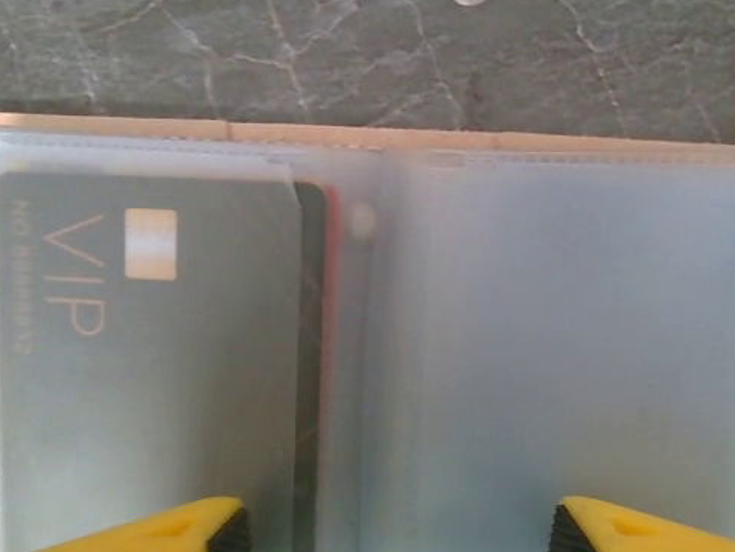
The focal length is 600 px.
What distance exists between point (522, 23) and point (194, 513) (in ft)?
0.287

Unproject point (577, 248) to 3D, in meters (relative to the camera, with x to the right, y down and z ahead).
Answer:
(0.031, -0.004, 0.087)

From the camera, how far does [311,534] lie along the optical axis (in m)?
0.097

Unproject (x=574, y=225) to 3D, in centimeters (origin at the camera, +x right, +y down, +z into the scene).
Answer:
(3.1, -0.7, 8.7)

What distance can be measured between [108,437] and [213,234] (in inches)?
1.55

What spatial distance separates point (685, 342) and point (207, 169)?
0.078 metres

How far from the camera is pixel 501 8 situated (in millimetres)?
93

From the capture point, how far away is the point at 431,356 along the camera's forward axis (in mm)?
91

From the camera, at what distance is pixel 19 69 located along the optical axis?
108 millimetres

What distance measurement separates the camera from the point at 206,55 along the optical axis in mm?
102

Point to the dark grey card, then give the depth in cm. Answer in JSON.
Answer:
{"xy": [134, 353], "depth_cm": 9.9}

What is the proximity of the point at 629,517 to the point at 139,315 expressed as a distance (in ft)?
0.263

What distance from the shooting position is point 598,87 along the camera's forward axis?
0.299ft

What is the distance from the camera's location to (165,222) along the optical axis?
0.320 ft

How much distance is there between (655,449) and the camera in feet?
0.284
